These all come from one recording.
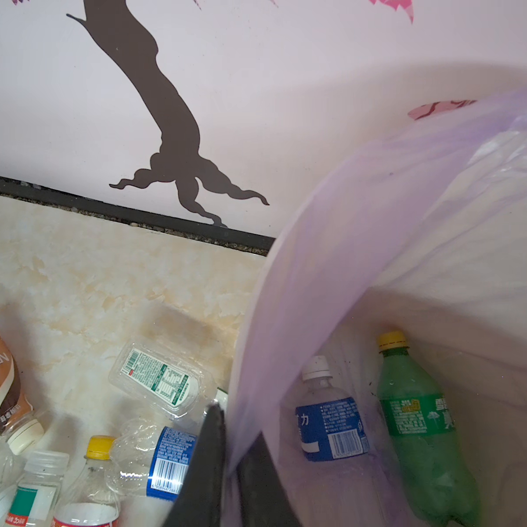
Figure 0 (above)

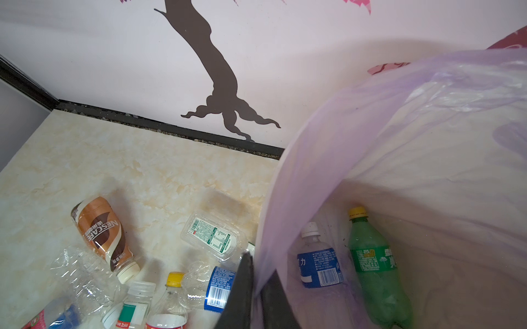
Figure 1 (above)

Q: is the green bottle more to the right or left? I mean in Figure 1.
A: Right.
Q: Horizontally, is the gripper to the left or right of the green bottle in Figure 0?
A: Left.
